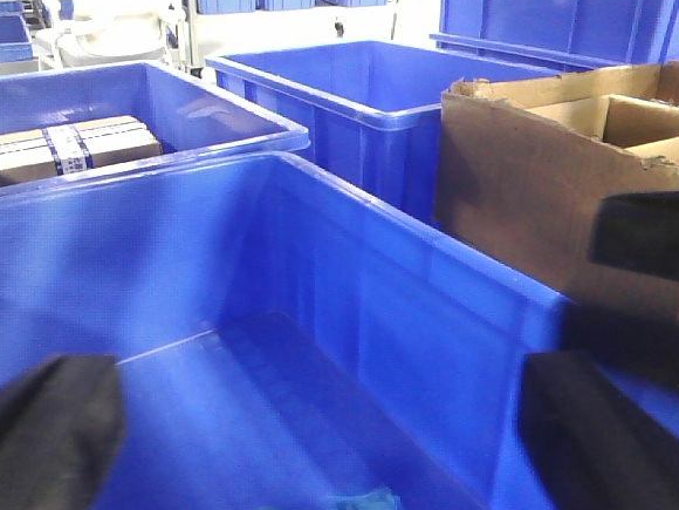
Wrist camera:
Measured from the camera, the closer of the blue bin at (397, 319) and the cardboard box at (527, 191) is the blue bin.
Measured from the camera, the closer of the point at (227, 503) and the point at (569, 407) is the point at (569, 407).
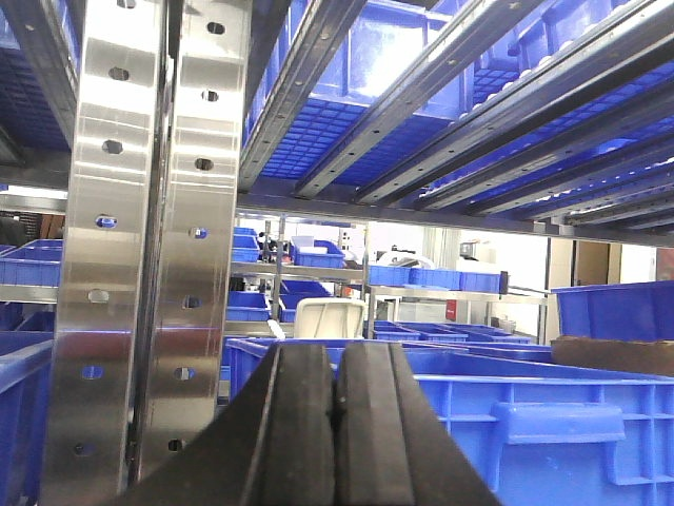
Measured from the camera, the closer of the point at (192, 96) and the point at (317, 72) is the point at (192, 96).
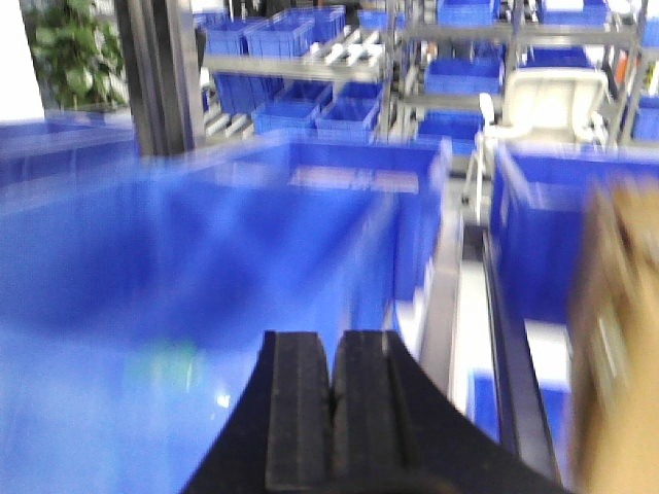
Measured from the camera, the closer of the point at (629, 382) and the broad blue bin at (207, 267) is the point at (629, 382).
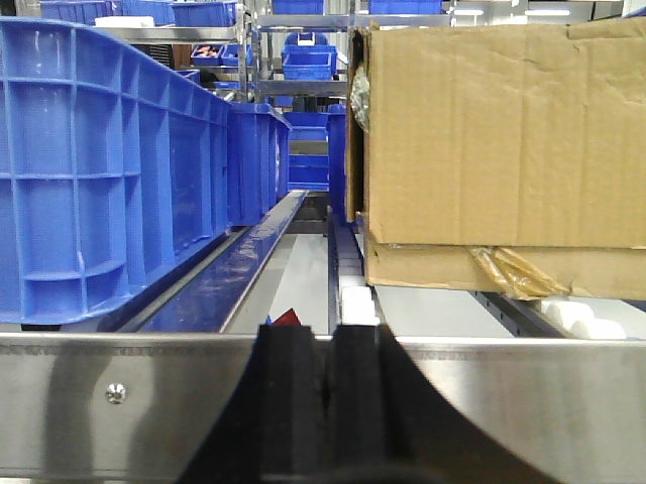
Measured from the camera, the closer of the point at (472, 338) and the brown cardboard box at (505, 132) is the point at (472, 338).
